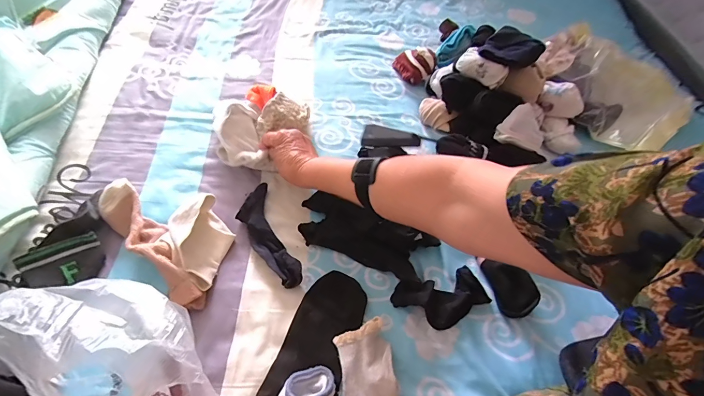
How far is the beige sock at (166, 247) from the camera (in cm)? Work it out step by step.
Edges: (105, 187), (204, 303)
Actual size ~ 20.8 cm
Apparent size = sqrt((204 - 105)**2 + (303 - 187)**2) = 153 px
Focal length ~ 350 px
Distance from the camera = focal length * actual size / apparent size = 350 * 20.8 / 153 = 47.6 cm
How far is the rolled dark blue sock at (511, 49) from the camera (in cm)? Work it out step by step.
Edges: (488, 37), (535, 61)
Actual size ~ 8.5 cm
Apparent size = sqrt((535 - 488)**2 + (61 - 37)**2) = 53 px
Distance from the camera = focal length * actual size / apparent size = 350 * 8.5 / 53 = 56.1 cm
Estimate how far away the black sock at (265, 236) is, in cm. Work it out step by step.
Edges: (249, 193), (290, 288)
Actual size ~ 14.7 cm
Apparent size = sqrt((290 - 249)**2 + (288 - 193)**2) = 103 px
Distance from the camera = focal length * actual size / apparent size = 350 * 14.7 / 103 = 50.0 cm
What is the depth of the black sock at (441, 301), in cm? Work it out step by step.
Edges: (394, 307), (482, 287)
Actual size ~ 11.8 cm
Apparent size = sqrt((482 - 394)**2 + (307 - 287)**2) = 90 px
Distance from the camera = focal length * actual size / apparent size = 350 * 11.8 / 90 = 45.9 cm
